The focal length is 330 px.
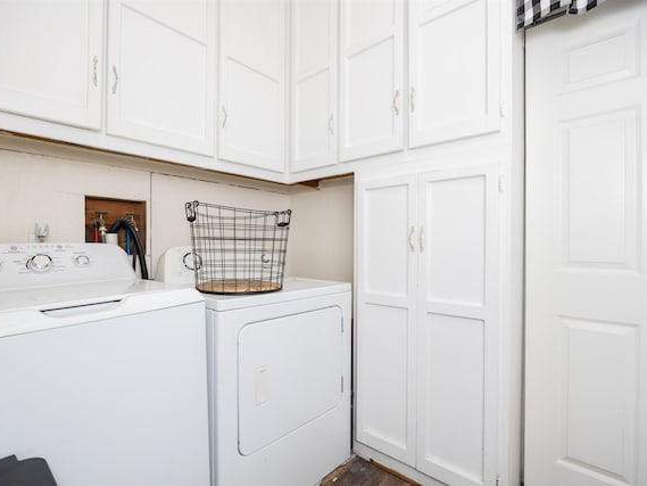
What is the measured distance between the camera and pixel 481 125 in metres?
1.37

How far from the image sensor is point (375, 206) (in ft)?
5.67

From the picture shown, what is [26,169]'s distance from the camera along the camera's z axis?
140cm

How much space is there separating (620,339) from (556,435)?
19.5 inches

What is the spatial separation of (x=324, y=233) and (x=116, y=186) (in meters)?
1.29

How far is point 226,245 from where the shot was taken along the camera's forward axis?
214 centimetres

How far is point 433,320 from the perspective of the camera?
5.01 feet

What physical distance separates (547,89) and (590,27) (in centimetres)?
26

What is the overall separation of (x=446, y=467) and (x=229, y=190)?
1.90 meters

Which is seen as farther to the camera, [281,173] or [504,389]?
[281,173]

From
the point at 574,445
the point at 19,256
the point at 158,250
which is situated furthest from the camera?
the point at 158,250

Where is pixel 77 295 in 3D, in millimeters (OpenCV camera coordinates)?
(-769, 164, 1014)

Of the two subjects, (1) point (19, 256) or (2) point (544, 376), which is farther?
(2) point (544, 376)

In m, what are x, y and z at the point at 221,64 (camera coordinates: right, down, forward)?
(-0.53, -0.92, 1.70)

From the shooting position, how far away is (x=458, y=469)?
145 cm

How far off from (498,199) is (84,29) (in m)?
1.75

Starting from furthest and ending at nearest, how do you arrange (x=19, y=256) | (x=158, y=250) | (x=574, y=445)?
(x=158, y=250)
(x=574, y=445)
(x=19, y=256)

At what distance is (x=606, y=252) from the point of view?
1.37 metres

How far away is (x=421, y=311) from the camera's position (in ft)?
5.10

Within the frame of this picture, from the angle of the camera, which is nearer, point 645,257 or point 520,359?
point 645,257

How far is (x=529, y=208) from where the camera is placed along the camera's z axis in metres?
1.55

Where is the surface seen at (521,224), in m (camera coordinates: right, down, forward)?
(0.91, -0.08, 1.54)

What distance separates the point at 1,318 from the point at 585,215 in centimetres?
200
